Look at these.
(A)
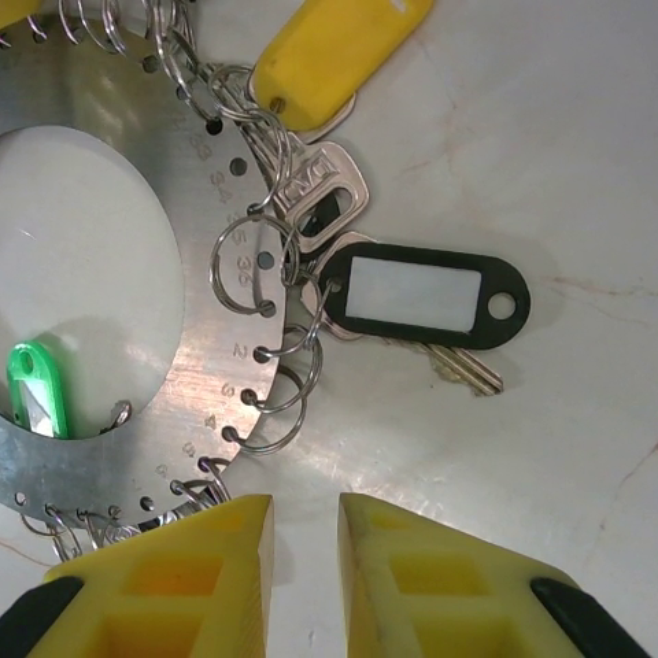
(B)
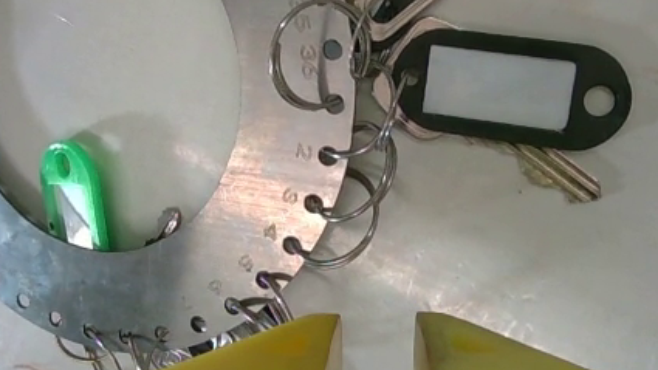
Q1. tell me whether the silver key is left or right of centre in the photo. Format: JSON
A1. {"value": "right"}

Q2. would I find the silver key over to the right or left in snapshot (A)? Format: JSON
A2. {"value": "right"}

